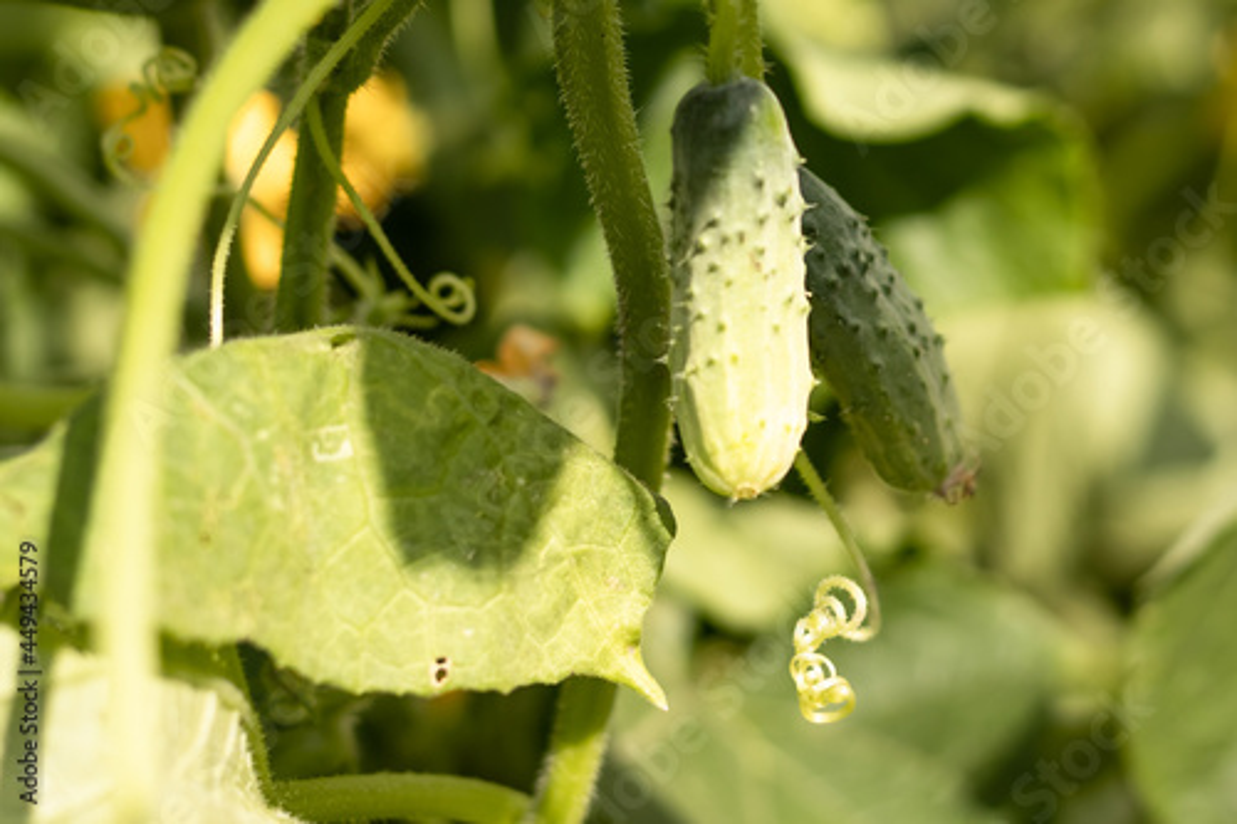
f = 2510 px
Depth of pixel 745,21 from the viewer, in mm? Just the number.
514
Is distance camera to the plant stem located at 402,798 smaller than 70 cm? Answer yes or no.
Yes
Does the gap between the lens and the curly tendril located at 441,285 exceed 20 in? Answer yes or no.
Yes
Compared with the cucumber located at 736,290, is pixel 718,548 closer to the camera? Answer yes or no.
No
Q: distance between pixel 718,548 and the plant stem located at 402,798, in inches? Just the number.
12.2
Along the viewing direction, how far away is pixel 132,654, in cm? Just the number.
40.3
